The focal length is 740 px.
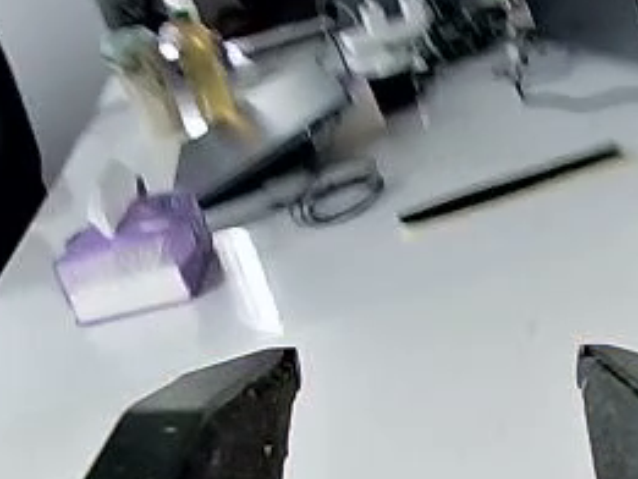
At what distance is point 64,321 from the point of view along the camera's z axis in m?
0.649

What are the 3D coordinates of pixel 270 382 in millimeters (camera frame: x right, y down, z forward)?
(-6, 17, 89)

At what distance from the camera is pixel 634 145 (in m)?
0.670

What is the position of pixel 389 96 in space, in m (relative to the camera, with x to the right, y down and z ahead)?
(0.098, -0.192, 1.024)

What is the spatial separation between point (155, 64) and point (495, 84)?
516 millimetres

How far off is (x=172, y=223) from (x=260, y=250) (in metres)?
0.087

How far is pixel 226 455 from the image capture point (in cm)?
7.4

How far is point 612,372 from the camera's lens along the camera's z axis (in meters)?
0.082

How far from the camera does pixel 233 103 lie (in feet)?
3.859

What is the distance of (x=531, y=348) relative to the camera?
0.422 meters

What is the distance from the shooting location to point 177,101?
1226 mm

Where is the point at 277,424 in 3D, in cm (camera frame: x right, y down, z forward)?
(-0.5, 2.3, 9.2)

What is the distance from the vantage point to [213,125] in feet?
3.462

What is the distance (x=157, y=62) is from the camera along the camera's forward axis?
1190 millimetres
